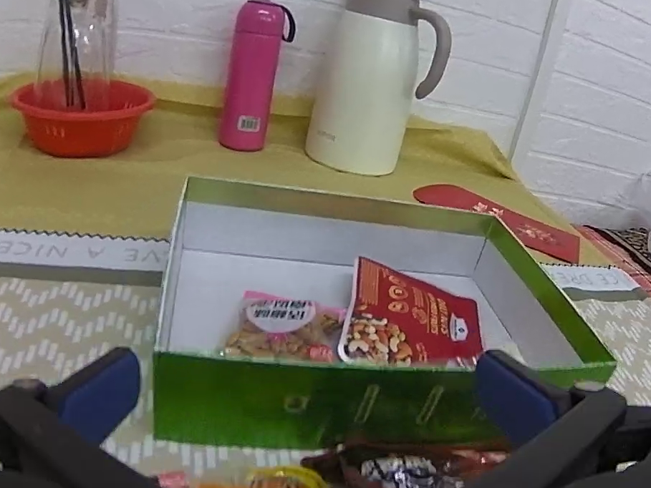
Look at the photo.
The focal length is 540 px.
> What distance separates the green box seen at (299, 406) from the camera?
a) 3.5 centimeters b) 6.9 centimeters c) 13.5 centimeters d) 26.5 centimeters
d
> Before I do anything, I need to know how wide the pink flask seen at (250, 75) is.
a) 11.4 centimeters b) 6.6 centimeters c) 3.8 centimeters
b
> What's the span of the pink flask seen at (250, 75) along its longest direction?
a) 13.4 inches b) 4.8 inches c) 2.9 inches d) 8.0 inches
d
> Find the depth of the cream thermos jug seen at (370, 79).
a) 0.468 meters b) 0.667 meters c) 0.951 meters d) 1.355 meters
b
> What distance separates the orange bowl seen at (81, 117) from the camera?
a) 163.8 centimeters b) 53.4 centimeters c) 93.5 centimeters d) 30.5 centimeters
b
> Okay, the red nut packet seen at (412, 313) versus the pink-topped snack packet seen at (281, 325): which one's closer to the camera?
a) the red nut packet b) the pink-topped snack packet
b
